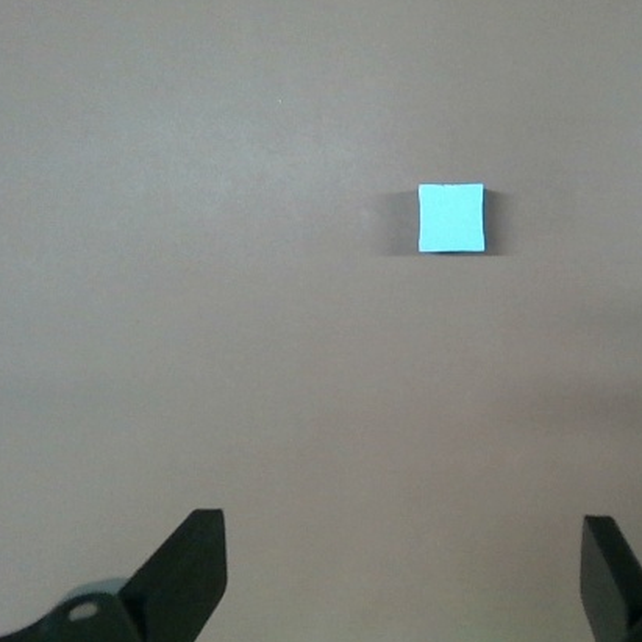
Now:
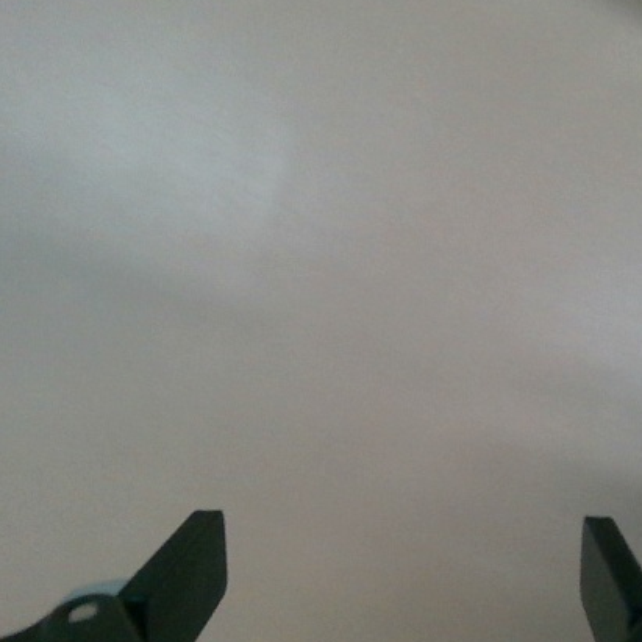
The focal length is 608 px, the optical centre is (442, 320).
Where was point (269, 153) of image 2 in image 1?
[495, 43]
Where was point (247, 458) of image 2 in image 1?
[557, 304]
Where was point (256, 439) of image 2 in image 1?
[560, 286]
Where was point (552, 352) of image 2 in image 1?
out of view
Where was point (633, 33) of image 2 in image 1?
out of view
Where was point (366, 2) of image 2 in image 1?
out of view
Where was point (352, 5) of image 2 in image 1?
out of view
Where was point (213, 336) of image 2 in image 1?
[498, 213]
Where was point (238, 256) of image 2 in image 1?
[497, 139]
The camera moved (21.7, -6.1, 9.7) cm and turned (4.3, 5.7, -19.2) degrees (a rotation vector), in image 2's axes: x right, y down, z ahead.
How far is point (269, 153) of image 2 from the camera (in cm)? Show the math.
Match in image 1: (495, 43)
Lens distortion: small
Corrected for the turn = (495, 43) rotated by (-4.3, -5.7, 19.2) degrees = (512, 120)
Parallax in x = 512 - 269 = 243 px
Pixels from centre = 512 - 442 = 70 px
Depth = (focal length × move right - pixels from centre × move ahead) / parallax = (608 × 21.7 - 70 × 9.7) / 243 = (13193.6 - 679) / 243 = 12514.6 / 243 = 51.5 cm
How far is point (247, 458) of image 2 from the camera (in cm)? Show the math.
Match in image 1: (557, 304)
Lens distortion: small
Corrected for the turn = (557, 304) rotated by (-4.3, -5.7, 19.2) degrees = (488, 377)
Parallax in x = 488 - 247 = 241 px
Pixels from centre = 488 - 442 = 46 px
Depth = (focal length × move right - pixels from centre × move ahead) / parallax = (608 × 21.7 - 46 × 9.7) / 241 = (13193.6 - 446.2) / 241 = 12747.4 / 241 = 52.9 cm
